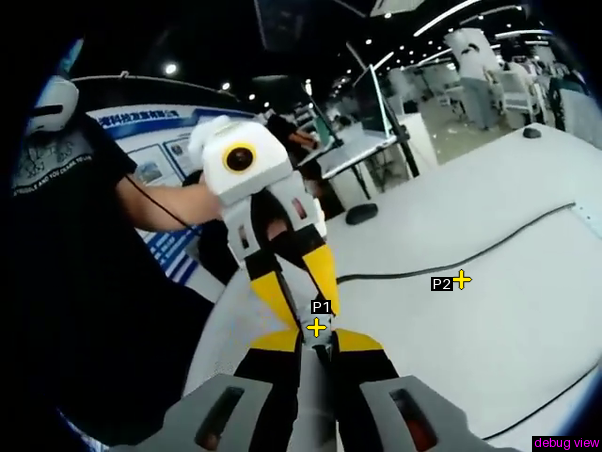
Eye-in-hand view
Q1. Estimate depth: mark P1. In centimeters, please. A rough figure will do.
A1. 11 centimetres

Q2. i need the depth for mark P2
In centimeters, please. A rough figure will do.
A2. 24 centimetres

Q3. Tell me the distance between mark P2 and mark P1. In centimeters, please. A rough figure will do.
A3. 27 centimetres

